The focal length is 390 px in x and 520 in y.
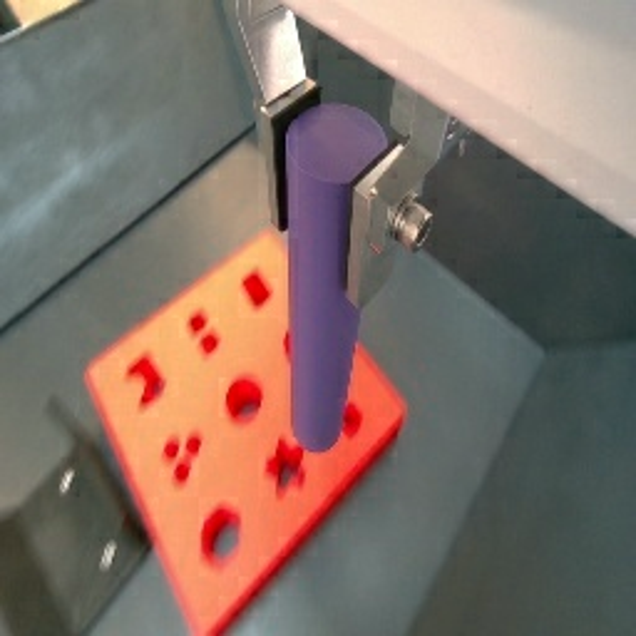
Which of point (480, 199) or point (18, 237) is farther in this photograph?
point (18, 237)

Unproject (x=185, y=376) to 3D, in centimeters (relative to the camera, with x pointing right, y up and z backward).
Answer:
(-12.5, -4.4, -38.5)

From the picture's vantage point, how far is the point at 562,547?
11.87 inches

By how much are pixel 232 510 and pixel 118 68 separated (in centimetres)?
46.7

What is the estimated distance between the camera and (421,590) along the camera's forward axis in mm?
351

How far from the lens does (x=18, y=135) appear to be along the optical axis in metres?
0.466

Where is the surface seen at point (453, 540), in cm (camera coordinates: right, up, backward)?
(13.6, -16.0, -36.8)

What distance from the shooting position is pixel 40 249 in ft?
1.563

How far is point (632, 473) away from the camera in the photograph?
1.006 ft

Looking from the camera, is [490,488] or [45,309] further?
[45,309]

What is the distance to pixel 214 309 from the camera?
1.376 feet

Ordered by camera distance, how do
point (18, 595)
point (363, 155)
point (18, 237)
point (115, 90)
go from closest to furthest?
1. point (363, 155)
2. point (18, 595)
3. point (18, 237)
4. point (115, 90)

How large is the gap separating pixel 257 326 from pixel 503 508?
0.892 feet

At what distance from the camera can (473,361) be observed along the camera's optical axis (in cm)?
45.2

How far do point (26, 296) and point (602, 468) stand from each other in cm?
62.1

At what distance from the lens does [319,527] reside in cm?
37.3

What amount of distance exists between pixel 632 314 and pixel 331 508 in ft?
1.070

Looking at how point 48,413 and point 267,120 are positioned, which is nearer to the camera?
point 267,120

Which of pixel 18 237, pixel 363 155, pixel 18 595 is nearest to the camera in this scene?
pixel 363 155

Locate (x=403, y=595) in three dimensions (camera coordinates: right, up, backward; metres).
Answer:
(0.084, -0.189, -0.349)

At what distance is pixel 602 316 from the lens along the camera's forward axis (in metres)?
0.397

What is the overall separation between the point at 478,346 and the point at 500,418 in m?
0.069

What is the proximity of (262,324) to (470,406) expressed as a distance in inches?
9.42
